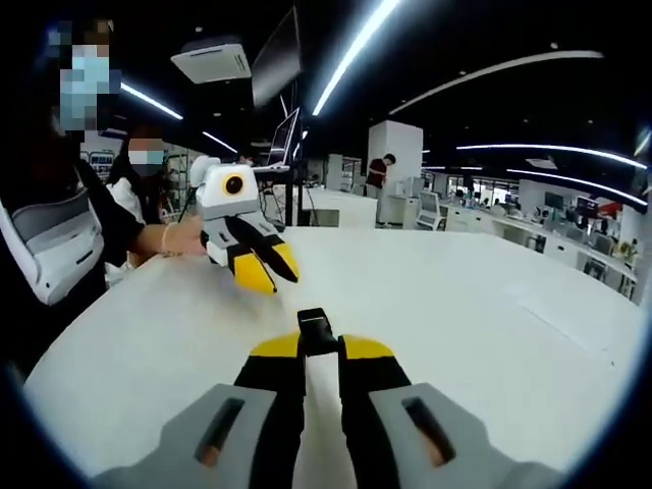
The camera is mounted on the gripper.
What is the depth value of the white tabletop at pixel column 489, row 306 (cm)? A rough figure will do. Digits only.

22

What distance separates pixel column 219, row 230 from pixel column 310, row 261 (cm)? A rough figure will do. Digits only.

18

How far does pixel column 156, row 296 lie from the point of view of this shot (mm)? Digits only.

199

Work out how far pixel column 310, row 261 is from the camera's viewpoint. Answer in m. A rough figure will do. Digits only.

0.37

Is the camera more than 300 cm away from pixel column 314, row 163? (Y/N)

Y

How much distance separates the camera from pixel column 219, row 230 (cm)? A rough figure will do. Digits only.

22

